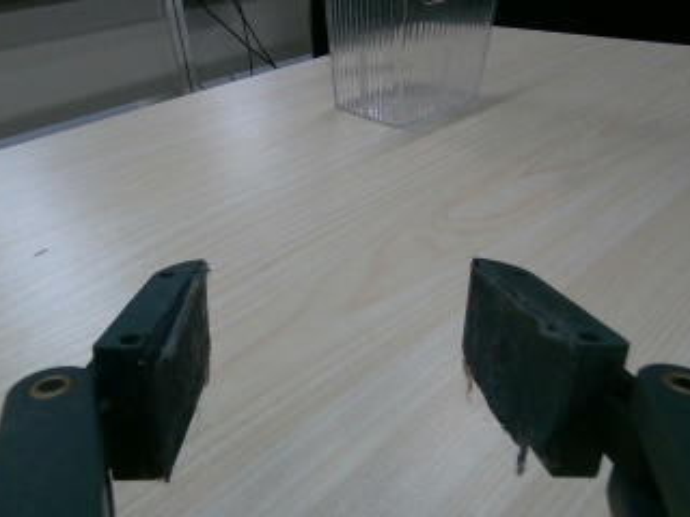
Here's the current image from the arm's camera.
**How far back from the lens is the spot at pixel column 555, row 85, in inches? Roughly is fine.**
17 inches.

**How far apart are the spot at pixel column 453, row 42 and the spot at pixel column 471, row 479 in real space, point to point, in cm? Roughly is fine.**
31 centimetres.

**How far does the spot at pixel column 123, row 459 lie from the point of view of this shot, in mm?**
68 millimetres.

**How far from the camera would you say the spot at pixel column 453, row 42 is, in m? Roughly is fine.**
0.35 metres.

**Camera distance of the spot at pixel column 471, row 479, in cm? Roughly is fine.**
14 centimetres.

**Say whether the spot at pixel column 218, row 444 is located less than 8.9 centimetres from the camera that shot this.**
No.

